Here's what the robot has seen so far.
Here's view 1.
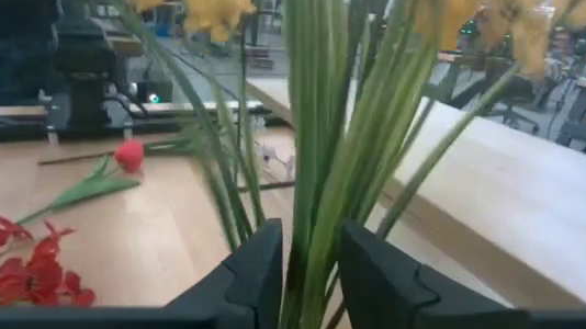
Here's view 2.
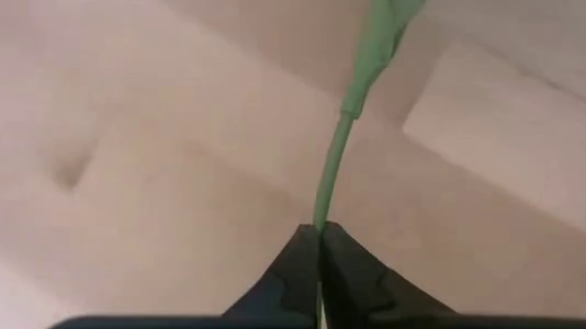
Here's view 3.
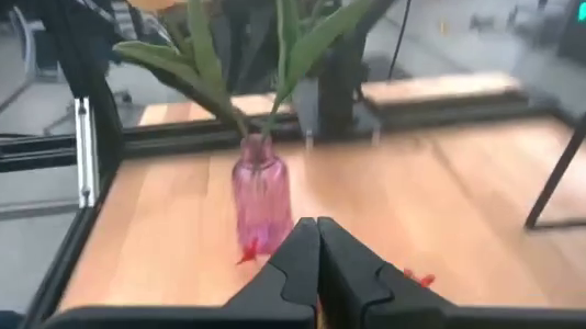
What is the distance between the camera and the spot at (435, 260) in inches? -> ~14.8 in
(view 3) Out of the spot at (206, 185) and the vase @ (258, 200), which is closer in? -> the vase @ (258, 200)
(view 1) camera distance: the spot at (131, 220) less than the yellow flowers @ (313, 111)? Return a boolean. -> false
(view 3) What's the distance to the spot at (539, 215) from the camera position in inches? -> ~15.6 in
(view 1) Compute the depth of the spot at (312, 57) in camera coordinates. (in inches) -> ~4.1 in
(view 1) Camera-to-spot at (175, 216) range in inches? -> ~15.7 in
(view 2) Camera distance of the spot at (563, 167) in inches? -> ~5.7 in
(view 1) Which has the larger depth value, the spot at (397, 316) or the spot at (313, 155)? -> the spot at (313, 155)
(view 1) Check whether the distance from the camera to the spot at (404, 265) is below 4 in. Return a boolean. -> true
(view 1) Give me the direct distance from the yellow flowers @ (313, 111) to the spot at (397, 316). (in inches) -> ~2.4 in
